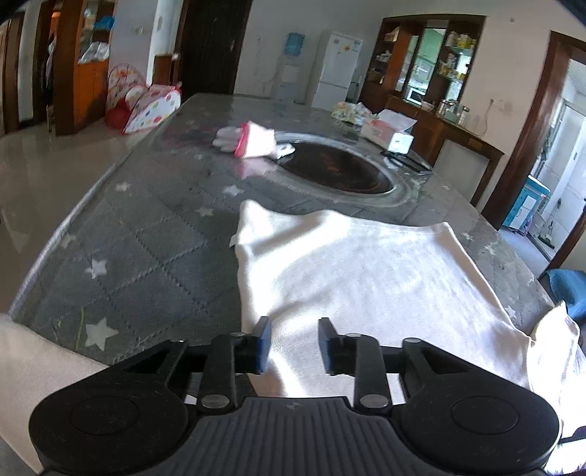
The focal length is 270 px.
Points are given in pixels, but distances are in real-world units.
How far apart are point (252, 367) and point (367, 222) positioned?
0.249 meters

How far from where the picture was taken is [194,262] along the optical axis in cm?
21.6

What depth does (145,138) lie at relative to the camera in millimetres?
410

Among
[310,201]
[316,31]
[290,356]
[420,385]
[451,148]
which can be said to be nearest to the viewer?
[420,385]

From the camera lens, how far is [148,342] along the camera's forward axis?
15.4cm

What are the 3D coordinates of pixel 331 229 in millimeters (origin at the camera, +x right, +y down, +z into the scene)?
(38, -29, 282)

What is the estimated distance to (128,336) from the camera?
0.152 m

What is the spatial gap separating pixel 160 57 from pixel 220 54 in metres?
1.033

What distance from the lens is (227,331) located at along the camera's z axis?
0.176 m

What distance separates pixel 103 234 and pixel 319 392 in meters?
0.234

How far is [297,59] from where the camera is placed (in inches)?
132.67

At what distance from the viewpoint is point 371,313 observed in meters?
0.208

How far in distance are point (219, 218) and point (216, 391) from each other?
22.8cm

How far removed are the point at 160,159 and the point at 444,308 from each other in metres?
0.415

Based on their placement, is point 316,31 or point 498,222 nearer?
point 498,222

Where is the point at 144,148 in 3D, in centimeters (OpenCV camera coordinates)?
(-25.0, -18.0, 37.7)

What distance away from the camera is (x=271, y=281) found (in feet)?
0.687

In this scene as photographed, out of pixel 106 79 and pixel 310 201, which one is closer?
pixel 310 201

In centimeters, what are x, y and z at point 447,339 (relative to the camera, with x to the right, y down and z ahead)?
(13.3, 7.2, 20.3)

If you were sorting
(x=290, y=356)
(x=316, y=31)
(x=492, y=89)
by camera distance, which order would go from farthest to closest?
1. (x=316, y=31)
2. (x=492, y=89)
3. (x=290, y=356)

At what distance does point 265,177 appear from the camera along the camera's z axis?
1.189ft

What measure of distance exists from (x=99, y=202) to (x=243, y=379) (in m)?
0.257

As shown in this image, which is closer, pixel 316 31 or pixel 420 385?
pixel 420 385
